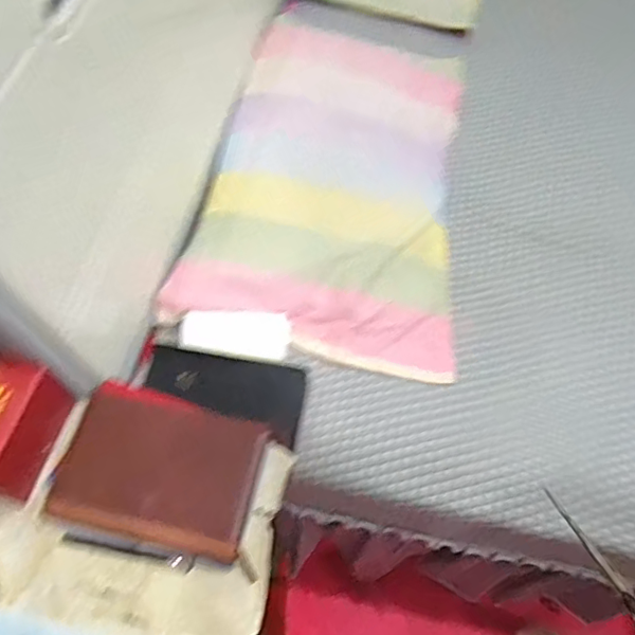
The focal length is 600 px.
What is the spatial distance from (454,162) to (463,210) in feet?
0.284

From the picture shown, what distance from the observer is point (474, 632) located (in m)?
1.086

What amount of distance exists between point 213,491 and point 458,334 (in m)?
0.438

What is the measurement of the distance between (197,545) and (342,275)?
415 mm

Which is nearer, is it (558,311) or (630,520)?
(630,520)

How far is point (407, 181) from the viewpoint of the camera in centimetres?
98.6

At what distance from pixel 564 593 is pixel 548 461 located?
44.0 centimetres

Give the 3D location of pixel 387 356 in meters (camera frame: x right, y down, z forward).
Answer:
(0.103, 0.057, 0.875)

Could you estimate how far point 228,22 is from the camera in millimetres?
1044

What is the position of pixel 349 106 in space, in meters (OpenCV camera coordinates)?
(0.054, -0.355, 1.007)

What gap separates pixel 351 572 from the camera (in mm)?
1107

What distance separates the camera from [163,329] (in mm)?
858

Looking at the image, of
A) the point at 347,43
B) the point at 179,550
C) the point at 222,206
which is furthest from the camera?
the point at 347,43

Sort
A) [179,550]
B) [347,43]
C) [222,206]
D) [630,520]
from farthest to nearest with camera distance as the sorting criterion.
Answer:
[347,43] → [222,206] → [630,520] → [179,550]

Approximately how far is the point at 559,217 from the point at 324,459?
57.9 centimetres

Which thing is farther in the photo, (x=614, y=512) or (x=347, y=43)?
(x=347, y=43)

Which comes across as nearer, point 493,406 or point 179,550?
point 179,550

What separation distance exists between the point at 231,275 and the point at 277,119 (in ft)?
1.027

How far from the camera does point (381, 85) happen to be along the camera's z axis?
1.015 meters

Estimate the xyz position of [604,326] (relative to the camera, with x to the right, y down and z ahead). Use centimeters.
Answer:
(44.4, 1.4, 91.7)

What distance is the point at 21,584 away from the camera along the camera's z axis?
63.5 cm

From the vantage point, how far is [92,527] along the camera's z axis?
64.5 cm

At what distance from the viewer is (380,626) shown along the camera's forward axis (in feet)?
3.635
